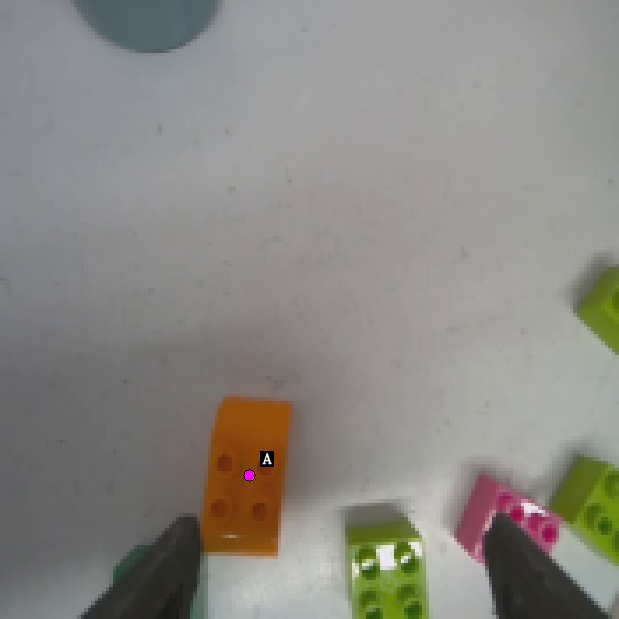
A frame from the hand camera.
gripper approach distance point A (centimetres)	4.5
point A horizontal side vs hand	left
